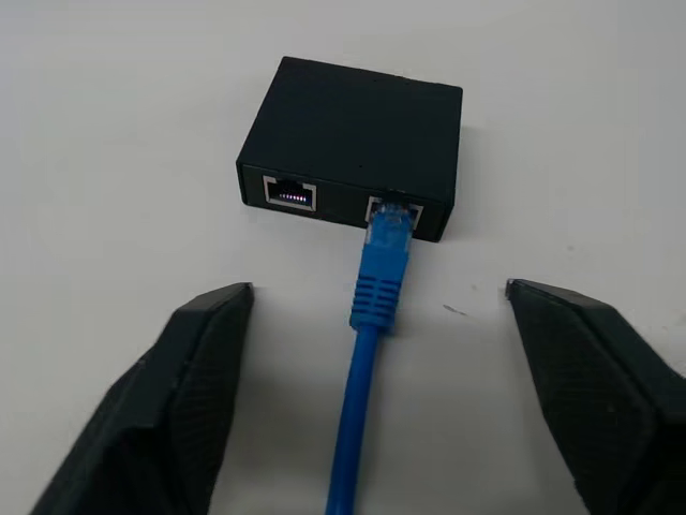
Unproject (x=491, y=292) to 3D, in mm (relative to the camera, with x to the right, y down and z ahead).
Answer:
(39, 9, 106)

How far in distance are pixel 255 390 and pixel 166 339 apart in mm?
29

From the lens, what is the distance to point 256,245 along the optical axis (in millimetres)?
110

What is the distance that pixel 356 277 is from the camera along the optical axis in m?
0.106

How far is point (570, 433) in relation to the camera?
0.073 m

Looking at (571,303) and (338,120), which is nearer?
(571,303)

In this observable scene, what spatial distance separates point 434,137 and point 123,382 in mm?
86

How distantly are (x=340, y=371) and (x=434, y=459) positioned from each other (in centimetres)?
2.7

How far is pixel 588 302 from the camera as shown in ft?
0.256

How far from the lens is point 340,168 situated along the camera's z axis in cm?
9.9

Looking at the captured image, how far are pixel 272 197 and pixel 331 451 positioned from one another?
0.061m

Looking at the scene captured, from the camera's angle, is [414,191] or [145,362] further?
[414,191]

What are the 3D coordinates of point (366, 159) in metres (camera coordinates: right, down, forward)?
(0.007, -0.023, 0.101)

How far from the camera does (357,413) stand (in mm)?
86

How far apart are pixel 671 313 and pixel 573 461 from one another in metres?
0.060

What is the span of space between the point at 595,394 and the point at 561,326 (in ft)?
0.045

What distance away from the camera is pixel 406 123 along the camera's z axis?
0.108 meters

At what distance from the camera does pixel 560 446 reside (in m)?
0.076

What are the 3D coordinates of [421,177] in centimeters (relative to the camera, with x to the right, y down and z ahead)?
(2.0, -1.9, 9.9)

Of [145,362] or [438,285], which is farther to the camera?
[438,285]

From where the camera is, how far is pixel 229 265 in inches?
4.19
